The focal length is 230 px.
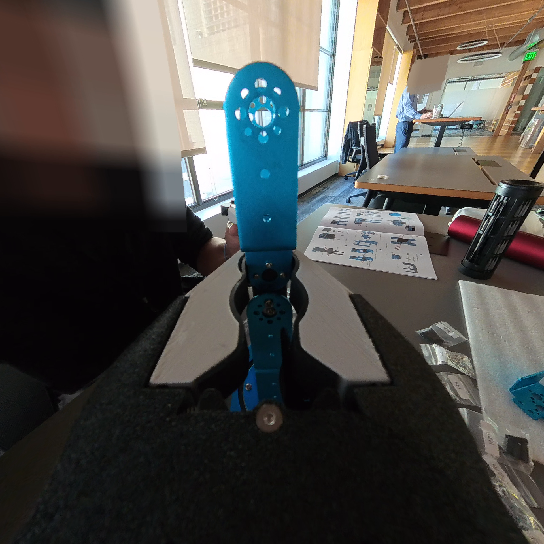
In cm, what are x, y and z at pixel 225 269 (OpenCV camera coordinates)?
(-2.3, -0.1, 11.0)

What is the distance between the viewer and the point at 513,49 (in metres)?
4.821

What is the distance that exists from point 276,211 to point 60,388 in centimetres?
49.3

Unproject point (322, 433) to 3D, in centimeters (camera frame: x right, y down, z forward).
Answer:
(1.1, 3.5, 4.9)

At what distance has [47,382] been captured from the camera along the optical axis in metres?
0.354

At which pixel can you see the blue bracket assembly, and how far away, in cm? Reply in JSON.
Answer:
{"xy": [265, 176], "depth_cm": 8.9}

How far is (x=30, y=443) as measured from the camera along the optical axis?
249mm

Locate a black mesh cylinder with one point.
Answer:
(497,229)

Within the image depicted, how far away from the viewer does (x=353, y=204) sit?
328.7 centimetres

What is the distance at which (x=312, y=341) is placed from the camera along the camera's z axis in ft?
0.243

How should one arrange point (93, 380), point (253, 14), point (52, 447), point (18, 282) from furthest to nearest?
1. point (253, 14)
2. point (93, 380)
3. point (18, 282)
4. point (52, 447)

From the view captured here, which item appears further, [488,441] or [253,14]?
[253,14]

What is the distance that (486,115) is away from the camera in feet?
15.977

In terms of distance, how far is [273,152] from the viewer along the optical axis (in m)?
0.084

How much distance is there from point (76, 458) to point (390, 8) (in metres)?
7.620

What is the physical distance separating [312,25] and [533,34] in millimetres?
5427

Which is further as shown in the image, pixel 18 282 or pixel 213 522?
pixel 18 282

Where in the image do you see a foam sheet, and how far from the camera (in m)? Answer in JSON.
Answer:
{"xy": [506, 338], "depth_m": 0.334}

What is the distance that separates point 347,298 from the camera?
0.092 metres

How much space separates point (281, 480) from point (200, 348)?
4.1cm

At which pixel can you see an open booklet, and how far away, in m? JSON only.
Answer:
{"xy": [374, 241], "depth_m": 0.613}
